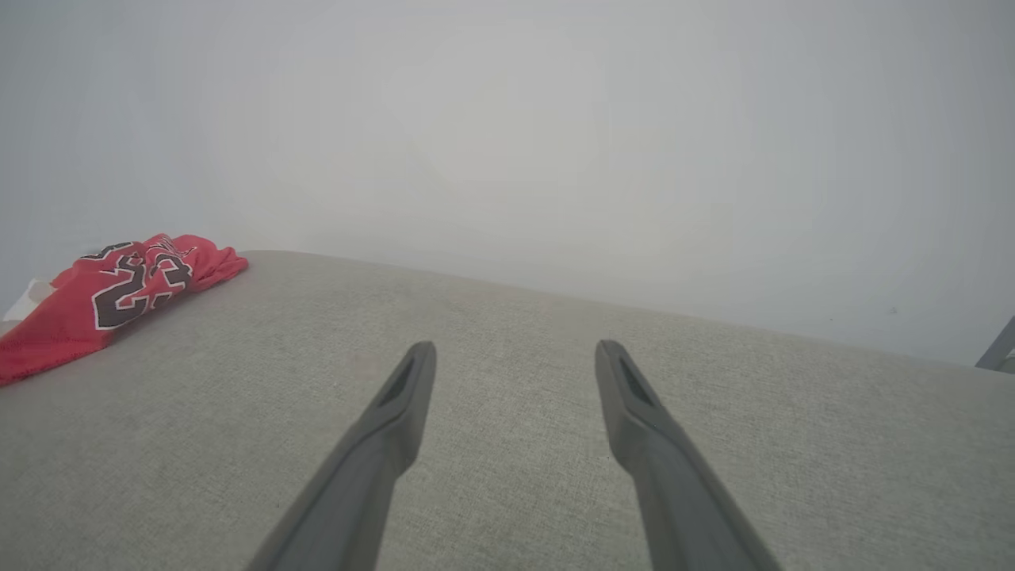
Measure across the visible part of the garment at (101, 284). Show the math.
Real span ≈ 7.6 cm
Edges: (86, 255), (124, 325)
Apparent span = √((124 - 86)² + (325 - 255)²) = 80 px
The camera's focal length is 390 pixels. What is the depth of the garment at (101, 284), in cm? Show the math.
Depth = focal length · real span / apparent span = 390 · 7.6 / 80 = 37.0 cm
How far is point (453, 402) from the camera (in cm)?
26.8
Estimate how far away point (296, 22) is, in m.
0.493
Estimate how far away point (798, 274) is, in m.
0.422
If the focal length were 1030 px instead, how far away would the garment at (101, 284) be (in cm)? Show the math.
Depth = focal length · real span / apparent span = 1030 · 7.6 / 80 = 97.8 cm
